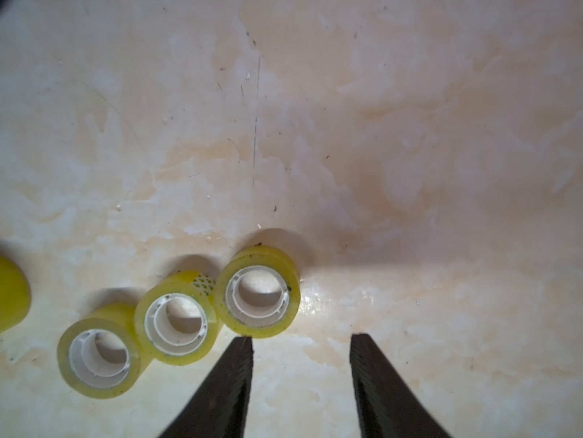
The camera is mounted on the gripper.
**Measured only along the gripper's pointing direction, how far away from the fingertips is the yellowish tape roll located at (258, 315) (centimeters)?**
approx. 4.5 centimeters

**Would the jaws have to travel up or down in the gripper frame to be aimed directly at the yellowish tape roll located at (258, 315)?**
down

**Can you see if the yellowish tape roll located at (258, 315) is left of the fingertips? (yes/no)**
yes

